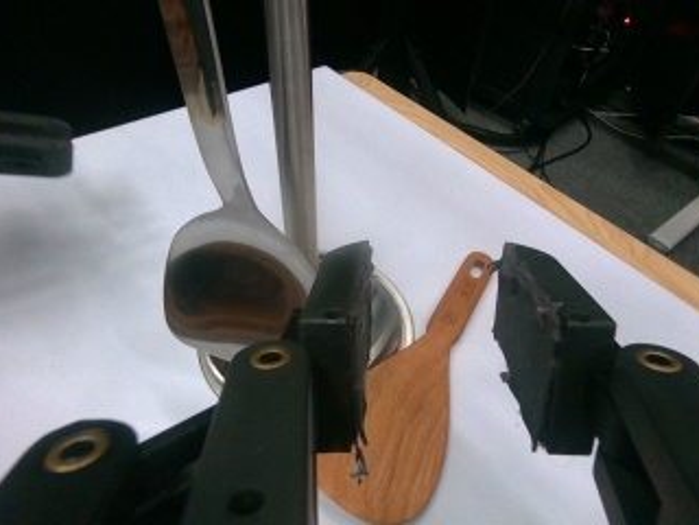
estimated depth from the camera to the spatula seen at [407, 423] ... 287 mm.
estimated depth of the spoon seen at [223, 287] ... 215 mm.
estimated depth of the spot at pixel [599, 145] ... 1664 mm.
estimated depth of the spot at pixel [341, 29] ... 1472 mm.
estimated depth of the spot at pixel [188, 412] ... 298 mm.
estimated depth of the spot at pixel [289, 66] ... 198 mm.
